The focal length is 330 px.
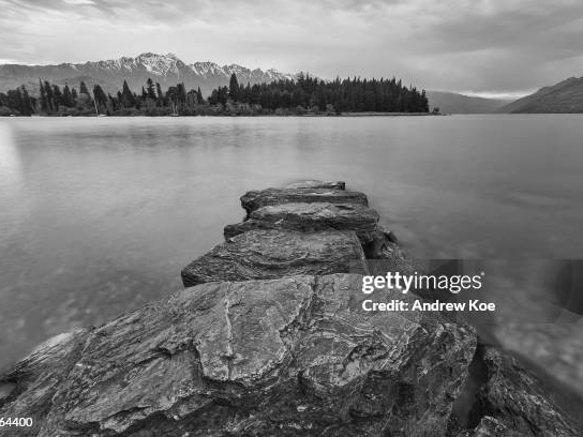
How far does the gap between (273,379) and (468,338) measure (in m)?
4.84

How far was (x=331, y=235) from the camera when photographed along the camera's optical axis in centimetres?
1231

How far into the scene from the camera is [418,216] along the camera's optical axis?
70.0 ft

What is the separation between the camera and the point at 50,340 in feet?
29.8

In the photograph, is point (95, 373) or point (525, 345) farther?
point (525, 345)

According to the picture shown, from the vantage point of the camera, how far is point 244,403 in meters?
5.08

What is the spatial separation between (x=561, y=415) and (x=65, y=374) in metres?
10.3

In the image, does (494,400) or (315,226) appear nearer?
(494,400)

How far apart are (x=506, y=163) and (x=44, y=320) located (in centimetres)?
4540

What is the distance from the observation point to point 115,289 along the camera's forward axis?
12.4 metres

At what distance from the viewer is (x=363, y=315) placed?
6593mm

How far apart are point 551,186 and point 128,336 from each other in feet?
109

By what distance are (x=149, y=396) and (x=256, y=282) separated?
3.02 meters

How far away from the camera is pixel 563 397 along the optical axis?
8168 mm

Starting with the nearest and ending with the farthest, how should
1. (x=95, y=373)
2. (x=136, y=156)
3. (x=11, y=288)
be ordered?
(x=95, y=373) → (x=11, y=288) → (x=136, y=156)

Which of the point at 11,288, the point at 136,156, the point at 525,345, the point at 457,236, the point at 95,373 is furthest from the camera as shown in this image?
the point at 136,156

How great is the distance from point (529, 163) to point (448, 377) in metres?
42.0

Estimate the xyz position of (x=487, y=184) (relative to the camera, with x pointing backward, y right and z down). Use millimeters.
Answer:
(-29151, 17190, -2952)

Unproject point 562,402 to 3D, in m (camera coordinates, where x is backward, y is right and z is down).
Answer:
(-8.03, 6.55, 4.45)

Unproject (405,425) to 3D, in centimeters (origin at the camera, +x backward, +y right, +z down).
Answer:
(-594, 205, 372)

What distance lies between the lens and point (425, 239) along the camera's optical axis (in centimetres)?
1768

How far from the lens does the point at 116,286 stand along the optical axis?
1266 cm

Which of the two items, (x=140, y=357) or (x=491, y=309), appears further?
(x=491, y=309)
